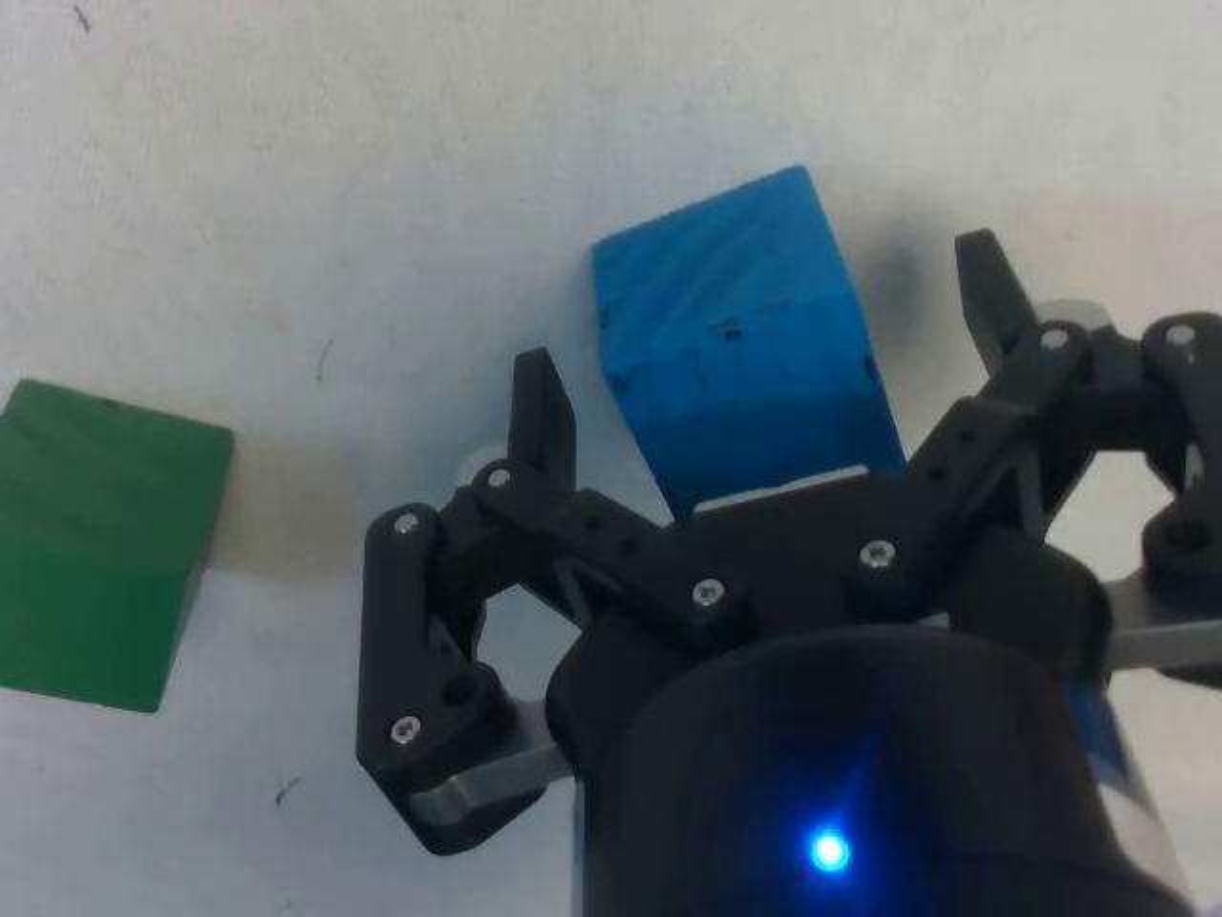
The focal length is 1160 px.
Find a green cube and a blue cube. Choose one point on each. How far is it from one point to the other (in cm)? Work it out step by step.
Green cube: pixel (111, 486), depth: about 25.8 cm
Blue cube: pixel (739, 371), depth: about 21.8 cm
Difference across the image: about 13.6 cm
Depth difference = 25.8 - 21.8 = 4.0 cm
Straight-line distance = sqrt(difference across the image^2 + depth difference^2) = sqrt(13.6^2 + 4.0^2) = 14.2 cm
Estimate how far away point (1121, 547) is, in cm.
32.3
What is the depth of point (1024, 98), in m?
0.240
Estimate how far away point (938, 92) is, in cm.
23.8
